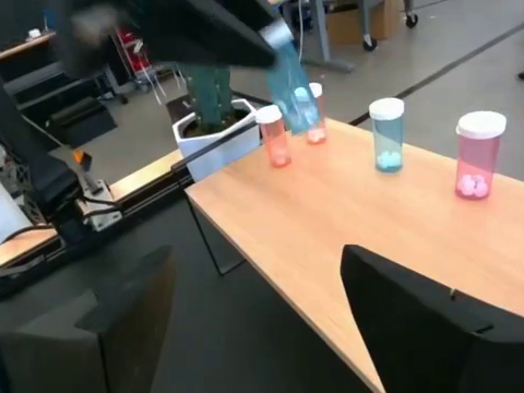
Is it more than 300 millimetres in a straight line from the gripper's fingertips to the pink bottle at (478,155)? Write 1 for yes and 0 for no.
0

Along the horizontal axis, is the gripper to the left of the standing blue bottle at (386,135)? Write 1 for yes and 0 for no.
1

